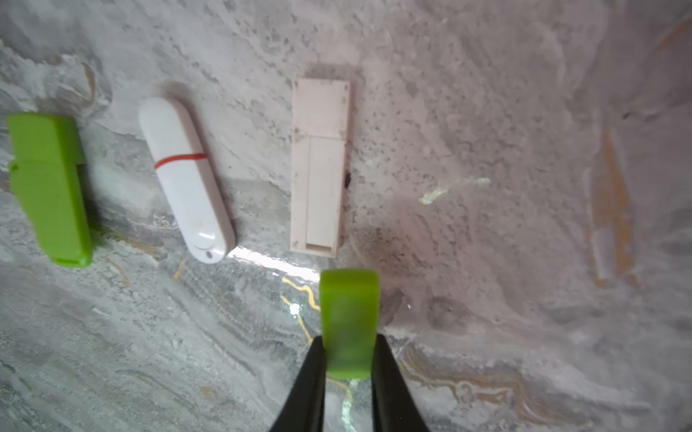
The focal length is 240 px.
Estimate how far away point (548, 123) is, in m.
0.076
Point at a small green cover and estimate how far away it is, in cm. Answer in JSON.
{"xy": [349, 287], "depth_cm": 7.1}
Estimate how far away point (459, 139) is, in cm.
8.0
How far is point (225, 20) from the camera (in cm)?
7.8
